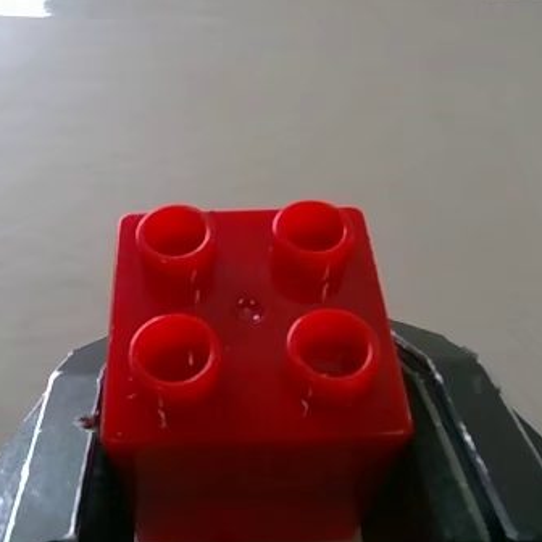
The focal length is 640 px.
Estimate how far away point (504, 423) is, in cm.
6.4
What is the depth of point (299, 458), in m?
0.07
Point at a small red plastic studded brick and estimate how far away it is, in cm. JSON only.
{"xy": [255, 421], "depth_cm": 6.4}
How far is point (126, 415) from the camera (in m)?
0.07
